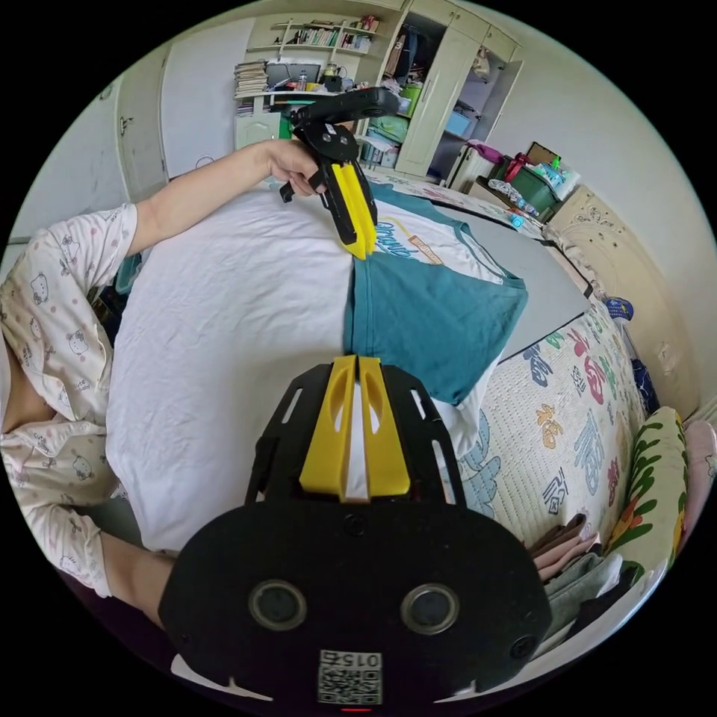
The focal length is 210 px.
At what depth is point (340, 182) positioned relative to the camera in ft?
0.882

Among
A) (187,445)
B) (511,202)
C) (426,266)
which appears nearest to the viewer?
(187,445)

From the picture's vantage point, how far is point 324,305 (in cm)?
28.7

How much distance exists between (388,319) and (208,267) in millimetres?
312

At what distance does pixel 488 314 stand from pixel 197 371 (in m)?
0.477

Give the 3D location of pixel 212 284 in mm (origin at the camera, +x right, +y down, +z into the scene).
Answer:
(-228, -121, 267)

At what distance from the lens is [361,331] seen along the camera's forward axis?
0.275 meters

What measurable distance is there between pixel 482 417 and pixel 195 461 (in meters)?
0.375

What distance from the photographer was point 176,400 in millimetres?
190

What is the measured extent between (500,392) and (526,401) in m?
0.072

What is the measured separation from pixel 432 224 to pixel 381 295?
0.369 metres

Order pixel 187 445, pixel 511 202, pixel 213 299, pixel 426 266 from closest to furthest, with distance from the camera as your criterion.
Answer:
1. pixel 187 445
2. pixel 213 299
3. pixel 426 266
4. pixel 511 202

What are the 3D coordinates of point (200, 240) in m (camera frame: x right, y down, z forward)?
(-0.315, -0.241, 0.304)

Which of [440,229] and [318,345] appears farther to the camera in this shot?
[440,229]

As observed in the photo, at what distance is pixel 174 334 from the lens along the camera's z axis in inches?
8.71

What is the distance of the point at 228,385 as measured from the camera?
0.703 ft

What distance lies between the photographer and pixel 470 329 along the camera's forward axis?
0.319 meters

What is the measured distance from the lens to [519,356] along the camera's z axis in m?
0.349

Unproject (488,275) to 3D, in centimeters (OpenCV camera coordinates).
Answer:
(31.4, -21.1, 42.9)

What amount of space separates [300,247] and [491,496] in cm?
49.3

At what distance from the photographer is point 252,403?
21.2cm

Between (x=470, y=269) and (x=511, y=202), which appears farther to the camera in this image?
(x=511, y=202)
